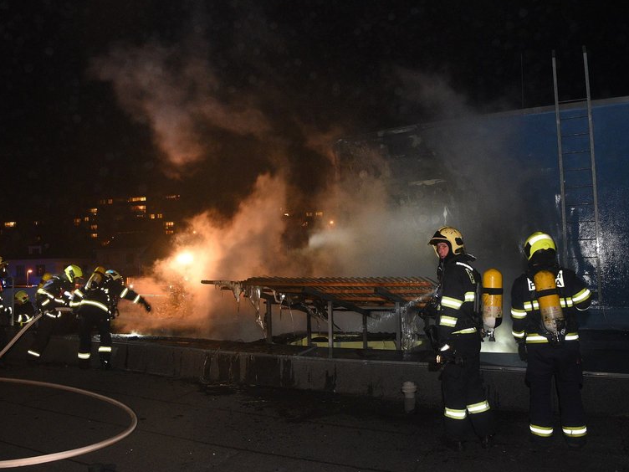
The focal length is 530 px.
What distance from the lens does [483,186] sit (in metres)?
9.28

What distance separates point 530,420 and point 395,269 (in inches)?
227

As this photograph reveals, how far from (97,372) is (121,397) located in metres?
1.70

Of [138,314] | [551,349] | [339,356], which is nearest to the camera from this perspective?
[551,349]

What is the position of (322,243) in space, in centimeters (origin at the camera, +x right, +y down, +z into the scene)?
(17, 17, 1205)

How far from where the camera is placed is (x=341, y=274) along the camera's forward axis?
11260 mm

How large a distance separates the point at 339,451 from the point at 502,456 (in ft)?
4.44

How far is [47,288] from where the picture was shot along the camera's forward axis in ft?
28.7

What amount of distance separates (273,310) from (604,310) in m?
7.75

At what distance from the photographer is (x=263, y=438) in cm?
495

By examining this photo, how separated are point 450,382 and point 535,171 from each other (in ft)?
17.1

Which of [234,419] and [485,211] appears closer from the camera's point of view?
[234,419]

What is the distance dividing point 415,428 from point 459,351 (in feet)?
3.16

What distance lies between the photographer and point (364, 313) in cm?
726

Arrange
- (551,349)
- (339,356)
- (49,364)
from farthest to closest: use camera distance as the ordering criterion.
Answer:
(49,364) > (339,356) > (551,349)

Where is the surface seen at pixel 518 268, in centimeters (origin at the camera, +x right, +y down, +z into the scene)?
(340, 55, 911)

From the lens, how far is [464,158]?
9499 millimetres

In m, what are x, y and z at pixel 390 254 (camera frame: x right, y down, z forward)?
(1.46, 0.37, 10.43)

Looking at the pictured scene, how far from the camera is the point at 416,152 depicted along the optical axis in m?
10.1

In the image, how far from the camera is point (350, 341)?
29.1ft

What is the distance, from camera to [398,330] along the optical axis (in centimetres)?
703

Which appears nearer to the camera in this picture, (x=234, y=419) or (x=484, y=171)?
(x=234, y=419)

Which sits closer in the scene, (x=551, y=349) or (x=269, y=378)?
(x=551, y=349)
